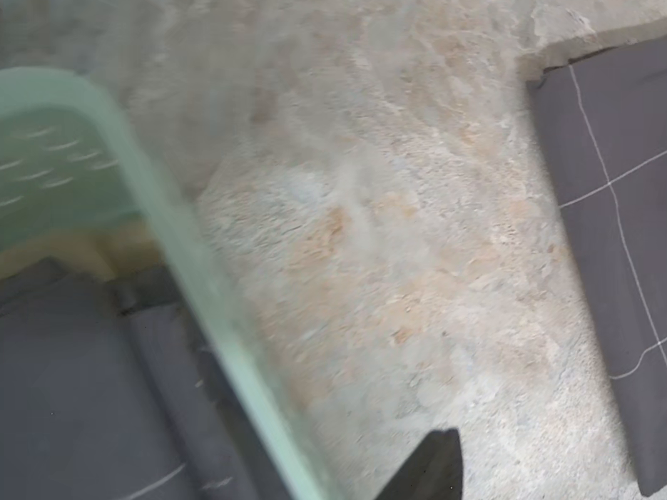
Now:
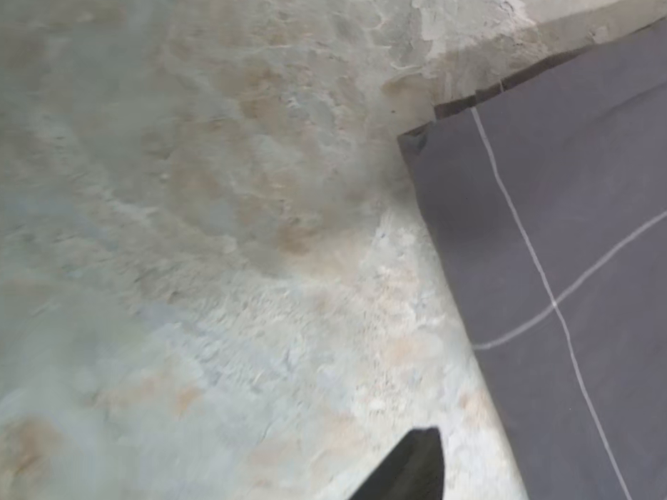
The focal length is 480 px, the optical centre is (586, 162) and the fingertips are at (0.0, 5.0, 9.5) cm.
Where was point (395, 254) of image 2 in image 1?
[516, 152]
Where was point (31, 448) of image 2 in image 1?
[338, 222]
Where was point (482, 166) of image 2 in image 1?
[573, 98]
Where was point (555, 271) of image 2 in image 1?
[610, 166]
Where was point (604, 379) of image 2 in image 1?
[636, 242]
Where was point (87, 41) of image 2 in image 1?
[379, 19]
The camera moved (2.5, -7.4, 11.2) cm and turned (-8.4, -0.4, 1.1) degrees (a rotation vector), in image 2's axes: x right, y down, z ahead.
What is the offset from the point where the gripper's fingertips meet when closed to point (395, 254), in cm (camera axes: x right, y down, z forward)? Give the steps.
Match in image 1: (516, 152)
Lens distortion: small
Without the rotation = (516, 152) rotated by (8.4, 0.4, -1.1) degrees = (518, 82)
Disparity in y = 82 - 254 = -172 px
Pixels from centre = 82 - 162 = -80 px
Depth = (focal length * move down - pixels from centre * move ahead) / disparity = (480 * (-7.4) - (-80) * 11.2) / (-172) = (-3552 - (-896)) / (-172) = -2656 / (-172) = 15.4 cm
Right of the camera ≈ -6.1 cm
Down from the camera ≈ 2.8 cm
Offset = (right, down, depth) - fingertips = (-6.1, 2.8, 15.4) - (0.0, 5.0, 9.5) = (-6.1, -2.2, 5.9) cm
Would closing now pinch that exact spot? no
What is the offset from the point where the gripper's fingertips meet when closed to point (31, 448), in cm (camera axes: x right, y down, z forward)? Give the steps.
Match in image 1: (338, 222)
Lens distortion: small
Without the rotation = (338, 222) rotated by (8.4, 0.4, -1.1) degrees = (345, 156)
Disparity in x = 345 - 31 = 314 px
Pixels from centre = 345 - 586 = -241 px
Depth = (focal length * move right - pixels from centre * move ahead) / disparity = (480 * 2.5 - (-241) * 11.2) / 314 = (1200 - (-2699.2)) / 314 = 3899.2 / 314 = 12.4 cm
Right of the camera ≈ -14.5 cm
Down from the camera ≈ 7.0 cm
Offset = (right, down, depth) - fingertips = (-14.5, 7.0, 12.4) - (0.0, 5.0, 9.5) = (-14.5, 2.0, 2.9) cm
Would closing now pinch that exact spot? no
